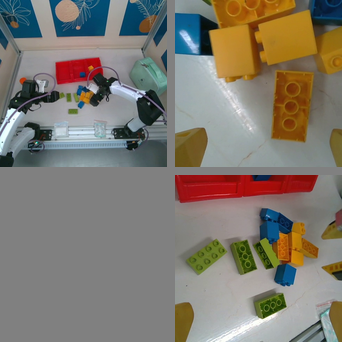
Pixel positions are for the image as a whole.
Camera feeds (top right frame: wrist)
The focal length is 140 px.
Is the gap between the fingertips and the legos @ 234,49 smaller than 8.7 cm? yes
